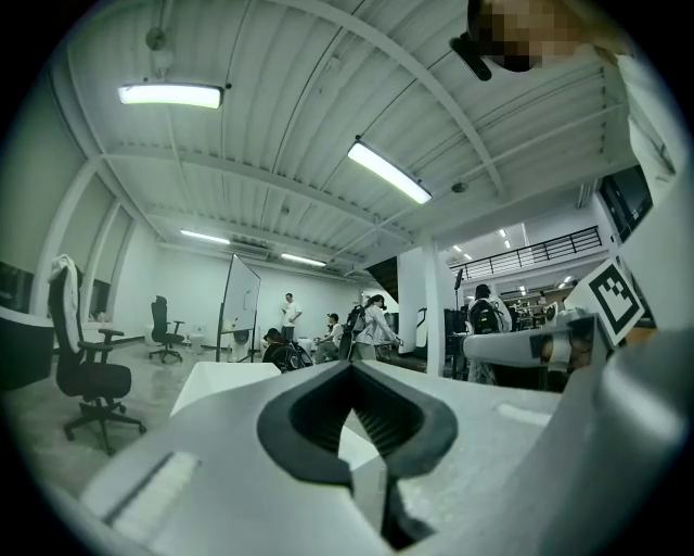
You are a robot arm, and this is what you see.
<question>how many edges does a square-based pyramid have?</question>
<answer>Eight edges</answer>
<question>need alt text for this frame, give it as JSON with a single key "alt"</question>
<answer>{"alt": "Fisheye view over a gripper in a bright workspace with office chairs, a whiteboard and several people in the background"}</answer>
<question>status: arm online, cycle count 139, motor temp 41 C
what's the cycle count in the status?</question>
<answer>The cycle count is 139.</answer>
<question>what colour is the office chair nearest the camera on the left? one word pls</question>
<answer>Black</answer>
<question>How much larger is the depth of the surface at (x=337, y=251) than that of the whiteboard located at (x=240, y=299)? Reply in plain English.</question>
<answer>Around 2.31 m, I think.</answer>
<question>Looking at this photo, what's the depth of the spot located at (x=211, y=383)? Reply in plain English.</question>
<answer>0.94 m or so.</answer>
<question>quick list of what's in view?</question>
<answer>Gripper, office chairs, whiteboard, people, ceiling lights, railing, square black-and-white marker</answer>
